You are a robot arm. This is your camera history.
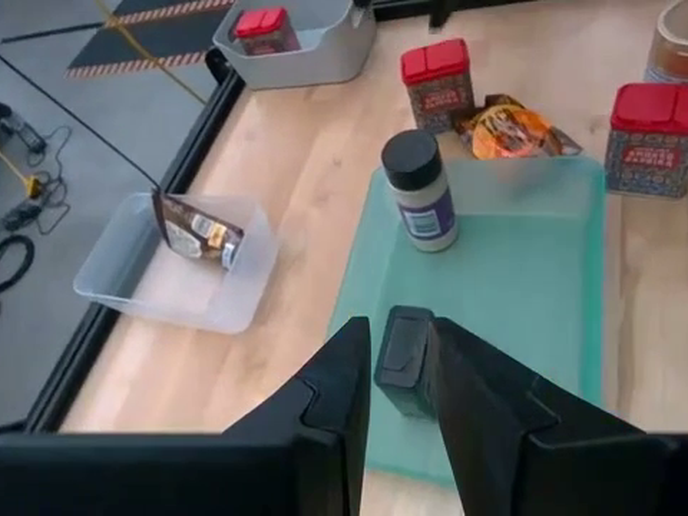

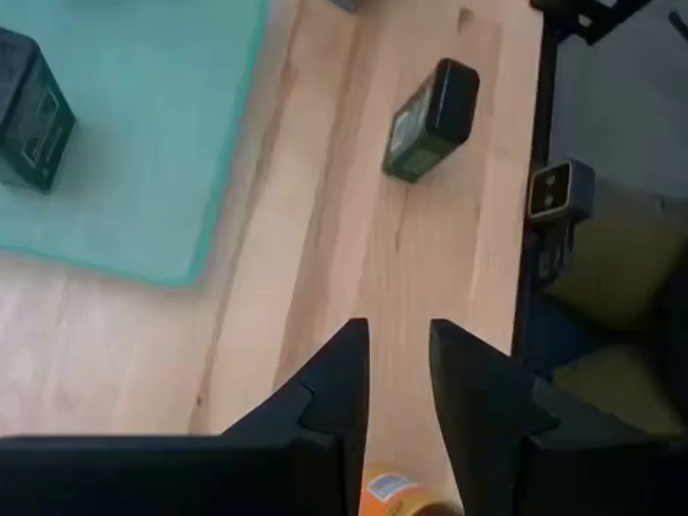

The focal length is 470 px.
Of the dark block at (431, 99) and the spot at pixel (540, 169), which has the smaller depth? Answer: the dark block at (431, 99)
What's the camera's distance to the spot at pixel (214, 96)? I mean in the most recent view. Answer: approximately 0.342 metres
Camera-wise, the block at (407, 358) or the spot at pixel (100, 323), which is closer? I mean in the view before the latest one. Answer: the block at (407, 358)
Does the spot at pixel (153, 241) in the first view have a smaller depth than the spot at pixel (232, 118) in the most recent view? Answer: no
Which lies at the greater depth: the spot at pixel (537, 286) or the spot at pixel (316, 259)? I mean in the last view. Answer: the spot at pixel (537, 286)
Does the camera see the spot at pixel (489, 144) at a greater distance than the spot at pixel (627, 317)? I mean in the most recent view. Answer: no
